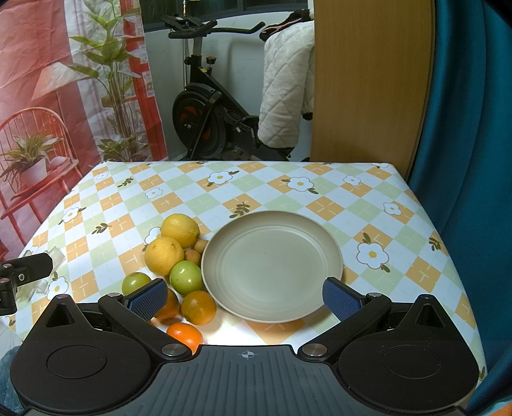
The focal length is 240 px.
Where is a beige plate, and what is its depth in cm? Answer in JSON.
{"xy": [271, 265], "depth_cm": 34.2}
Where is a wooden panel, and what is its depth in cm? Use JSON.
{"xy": [368, 83], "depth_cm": 46.4}
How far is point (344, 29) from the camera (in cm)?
40.0
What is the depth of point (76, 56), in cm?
61.5
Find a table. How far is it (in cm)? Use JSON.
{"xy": [320, 188], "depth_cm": 47.7}
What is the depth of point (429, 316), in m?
0.064
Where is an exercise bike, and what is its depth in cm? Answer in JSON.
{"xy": [205, 122], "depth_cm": 126.8}
